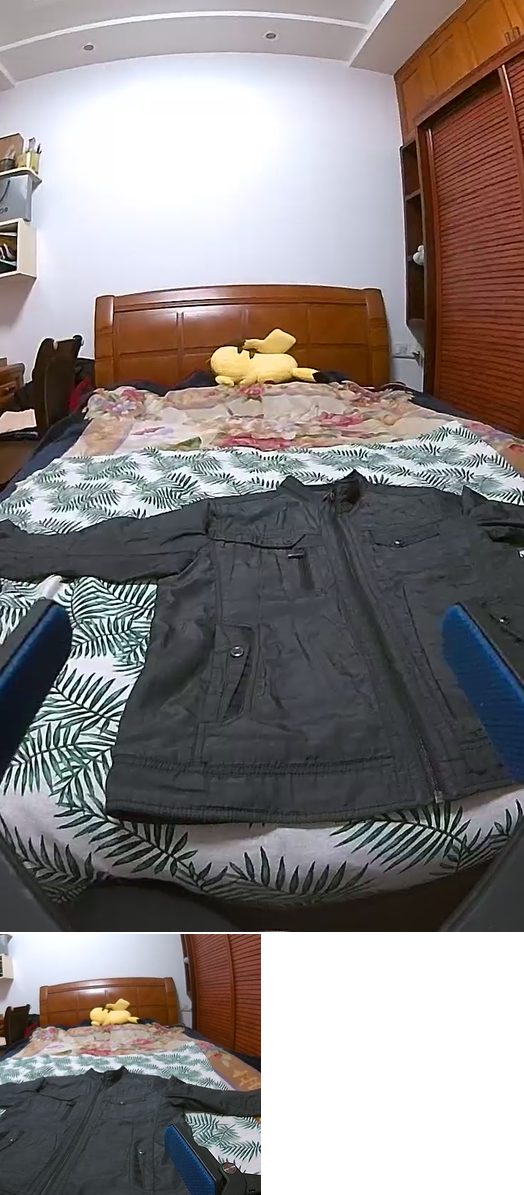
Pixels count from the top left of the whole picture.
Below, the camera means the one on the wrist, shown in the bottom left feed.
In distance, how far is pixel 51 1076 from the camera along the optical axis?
78.6 cm

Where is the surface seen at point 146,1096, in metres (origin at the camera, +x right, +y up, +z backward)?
(0.052, -0.098, -0.635)

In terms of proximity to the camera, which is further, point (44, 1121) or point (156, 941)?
point (156, 941)

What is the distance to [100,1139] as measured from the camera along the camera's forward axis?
43.7cm

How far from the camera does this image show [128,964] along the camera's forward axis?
2.025 m

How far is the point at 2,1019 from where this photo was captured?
1.865 metres

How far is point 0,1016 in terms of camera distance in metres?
1.935

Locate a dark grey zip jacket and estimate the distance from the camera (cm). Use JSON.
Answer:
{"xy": [95, 1143], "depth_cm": 42.3}

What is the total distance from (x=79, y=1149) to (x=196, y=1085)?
0.453m

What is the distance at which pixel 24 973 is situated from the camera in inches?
75.96

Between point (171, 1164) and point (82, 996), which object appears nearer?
point (171, 1164)

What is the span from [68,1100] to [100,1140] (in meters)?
0.245

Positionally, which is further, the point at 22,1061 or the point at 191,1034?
the point at 191,1034

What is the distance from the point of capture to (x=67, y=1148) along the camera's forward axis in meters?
0.400

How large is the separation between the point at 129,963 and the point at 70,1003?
76.4 centimetres

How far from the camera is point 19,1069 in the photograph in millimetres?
923

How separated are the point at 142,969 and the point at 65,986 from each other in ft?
2.774

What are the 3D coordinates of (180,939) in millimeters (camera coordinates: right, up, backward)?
(647, 1374, -1965)
